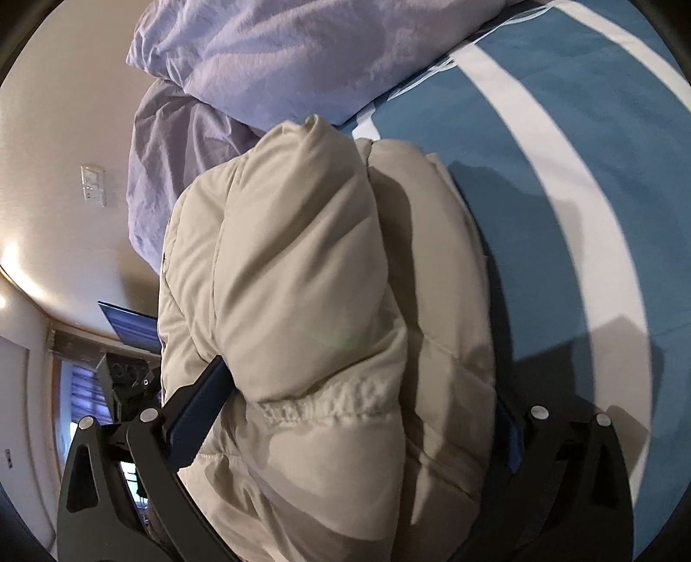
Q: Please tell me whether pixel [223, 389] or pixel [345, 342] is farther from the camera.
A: Pixel [223, 389].
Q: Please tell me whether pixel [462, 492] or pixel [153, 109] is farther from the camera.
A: Pixel [153, 109].
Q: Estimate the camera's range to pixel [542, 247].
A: 9.5 cm.
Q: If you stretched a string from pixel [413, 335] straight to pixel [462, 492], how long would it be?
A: 6.4 cm.
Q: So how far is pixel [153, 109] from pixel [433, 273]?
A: 49.8 cm.
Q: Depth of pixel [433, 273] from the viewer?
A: 8.8 cm.
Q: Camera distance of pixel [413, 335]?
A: 8.5 cm.
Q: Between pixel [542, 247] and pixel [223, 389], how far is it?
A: 15.2 cm.
